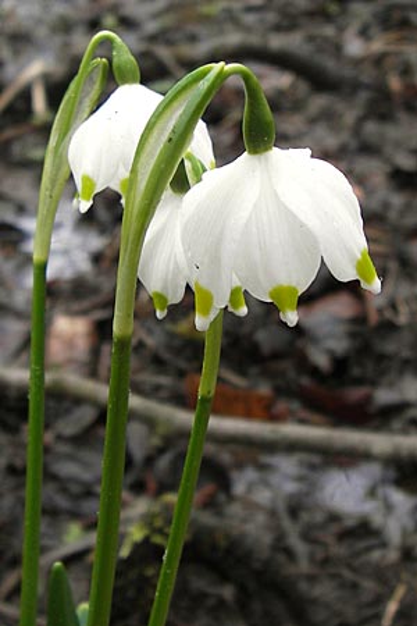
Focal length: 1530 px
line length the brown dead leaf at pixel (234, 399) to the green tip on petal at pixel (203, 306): 16.4 cm.
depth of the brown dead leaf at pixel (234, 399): 36.7 cm.
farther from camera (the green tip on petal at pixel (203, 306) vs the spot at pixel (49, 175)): The spot at pixel (49, 175).
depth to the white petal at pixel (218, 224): 20.2 cm.
